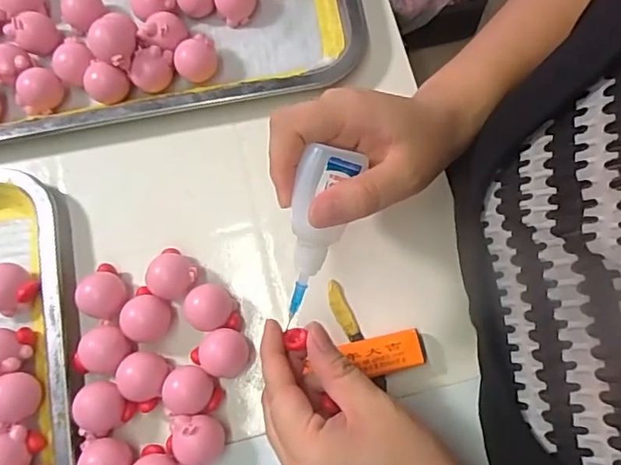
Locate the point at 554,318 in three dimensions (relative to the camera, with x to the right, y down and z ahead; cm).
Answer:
(11.0, 3.9, 23.9)

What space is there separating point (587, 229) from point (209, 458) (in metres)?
0.243

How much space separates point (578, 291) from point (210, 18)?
0.331 metres

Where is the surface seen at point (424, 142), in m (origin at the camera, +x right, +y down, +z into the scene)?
(0.060, -0.047, 0.280)

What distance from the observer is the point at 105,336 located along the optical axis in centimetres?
34.6

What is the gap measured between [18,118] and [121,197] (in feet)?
0.340

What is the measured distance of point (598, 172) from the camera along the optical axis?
222 millimetres

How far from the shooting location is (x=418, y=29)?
1.187 meters

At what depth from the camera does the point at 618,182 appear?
0.215 m

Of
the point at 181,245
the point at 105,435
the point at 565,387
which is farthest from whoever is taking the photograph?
the point at 181,245

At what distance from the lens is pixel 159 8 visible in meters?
0.404

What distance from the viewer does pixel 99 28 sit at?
0.375m

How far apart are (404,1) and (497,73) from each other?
36.86 inches

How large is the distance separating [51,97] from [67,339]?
0.178 m

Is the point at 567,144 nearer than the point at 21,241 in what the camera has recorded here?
Yes

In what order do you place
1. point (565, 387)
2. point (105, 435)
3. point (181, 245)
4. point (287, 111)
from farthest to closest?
point (181, 245) → point (105, 435) → point (287, 111) → point (565, 387)

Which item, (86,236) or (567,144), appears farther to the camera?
(86,236)

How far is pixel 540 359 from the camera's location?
24.4 centimetres

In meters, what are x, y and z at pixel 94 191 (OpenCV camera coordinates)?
(-0.155, -0.029, 0.398)

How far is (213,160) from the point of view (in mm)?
398

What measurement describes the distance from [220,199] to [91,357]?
5.22 inches

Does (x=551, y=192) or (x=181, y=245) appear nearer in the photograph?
(x=551, y=192)

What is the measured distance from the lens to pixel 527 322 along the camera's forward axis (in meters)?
0.252
